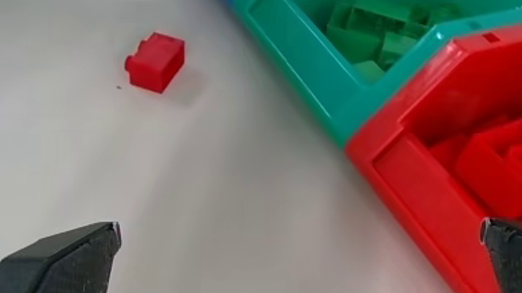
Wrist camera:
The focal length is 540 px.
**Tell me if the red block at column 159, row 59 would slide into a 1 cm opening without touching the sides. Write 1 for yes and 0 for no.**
0

